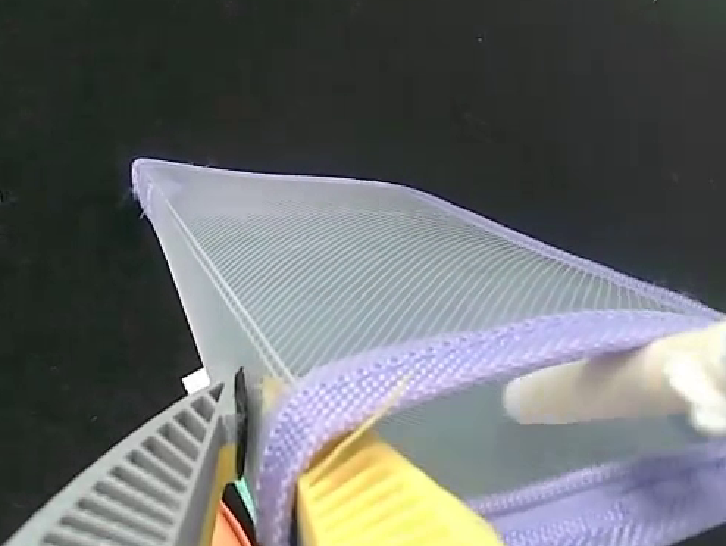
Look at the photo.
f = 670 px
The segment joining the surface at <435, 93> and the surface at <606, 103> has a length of 99 mm.
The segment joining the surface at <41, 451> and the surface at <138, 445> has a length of 171 mm.
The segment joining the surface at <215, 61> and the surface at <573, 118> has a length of 185 mm.
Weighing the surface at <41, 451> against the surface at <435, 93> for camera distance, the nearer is the surface at <41, 451>.
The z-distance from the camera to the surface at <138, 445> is 101 mm.
